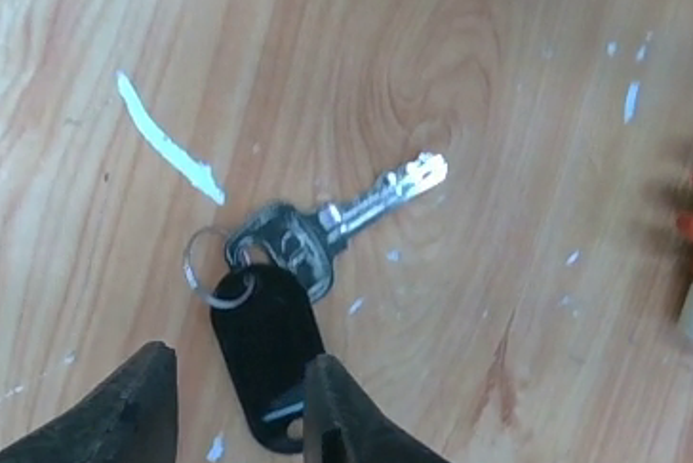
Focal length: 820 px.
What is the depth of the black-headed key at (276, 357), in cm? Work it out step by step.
True size ~ 2.2 cm
Edges: (229, 371), (323, 345)
Apparent size = sqrt((323 - 229)**2 + (371 - 345)**2) = 98 px
Distance = focal length * true size / apparent size = 820 * 2.2 / 98 = 18.4 cm
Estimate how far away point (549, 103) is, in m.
0.186
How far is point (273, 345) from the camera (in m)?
0.181
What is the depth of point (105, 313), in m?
0.179
